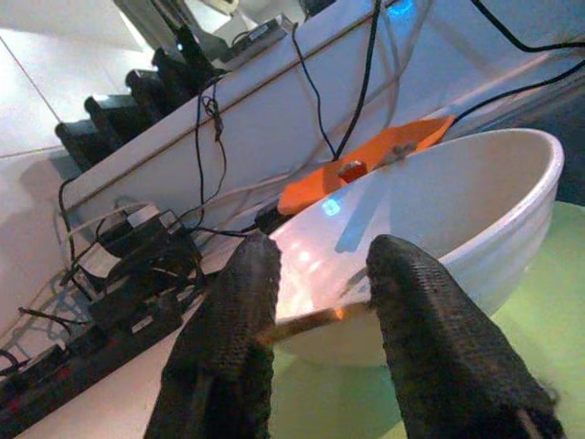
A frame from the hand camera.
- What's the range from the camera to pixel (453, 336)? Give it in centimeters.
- 6.1cm.
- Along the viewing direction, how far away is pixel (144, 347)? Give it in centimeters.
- 40.9cm.
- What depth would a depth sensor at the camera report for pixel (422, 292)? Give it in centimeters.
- 7.1cm.
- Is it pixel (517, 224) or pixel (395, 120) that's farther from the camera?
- Pixel (395, 120).
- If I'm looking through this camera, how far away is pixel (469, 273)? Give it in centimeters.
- 11.0cm.
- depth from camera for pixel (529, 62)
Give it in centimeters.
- 48.2cm.
